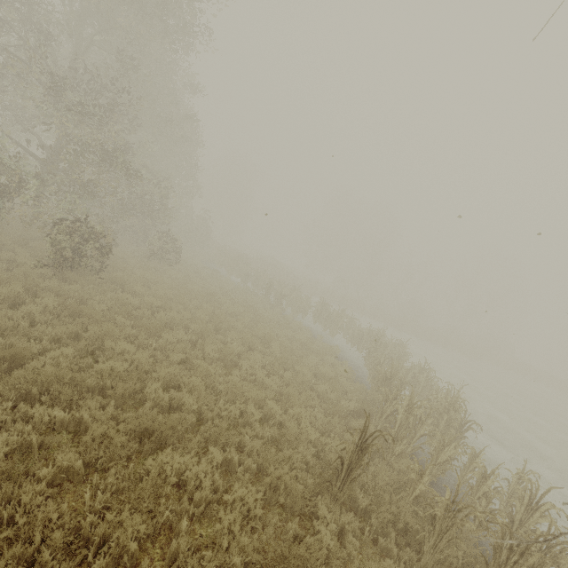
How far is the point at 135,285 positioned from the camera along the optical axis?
1171cm

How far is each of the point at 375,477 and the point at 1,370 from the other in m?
7.79

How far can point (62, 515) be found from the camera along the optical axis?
353 cm

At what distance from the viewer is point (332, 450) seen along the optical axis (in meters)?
6.46

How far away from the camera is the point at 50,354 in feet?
20.0

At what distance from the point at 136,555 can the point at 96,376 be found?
3.71 metres

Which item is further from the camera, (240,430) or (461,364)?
(461,364)

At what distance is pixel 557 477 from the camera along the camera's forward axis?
37.8 feet

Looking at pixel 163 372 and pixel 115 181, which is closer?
pixel 163 372

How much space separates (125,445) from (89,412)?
100 cm

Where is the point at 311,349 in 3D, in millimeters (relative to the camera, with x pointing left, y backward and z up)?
(-1229, -12898, -2963)

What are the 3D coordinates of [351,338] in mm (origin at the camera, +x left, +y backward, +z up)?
(-4299, -17984, -3456)

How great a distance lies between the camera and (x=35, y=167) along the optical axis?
47.1 feet

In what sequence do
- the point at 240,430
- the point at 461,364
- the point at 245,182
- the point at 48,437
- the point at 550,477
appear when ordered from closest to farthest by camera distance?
the point at 48,437 < the point at 240,430 < the point at 550,477 < the point at 461,364 < the point at 245,182

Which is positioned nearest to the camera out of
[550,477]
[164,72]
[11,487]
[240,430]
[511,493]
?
[11,487]

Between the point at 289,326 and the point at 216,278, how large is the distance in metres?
7.12

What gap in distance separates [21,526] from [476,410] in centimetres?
1920

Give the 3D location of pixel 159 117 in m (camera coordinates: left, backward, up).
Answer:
(7.51, -17.11, 10.03)

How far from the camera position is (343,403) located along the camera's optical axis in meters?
9.16

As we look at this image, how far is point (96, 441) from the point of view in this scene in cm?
452

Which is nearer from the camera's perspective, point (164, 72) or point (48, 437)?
point (48, 437)
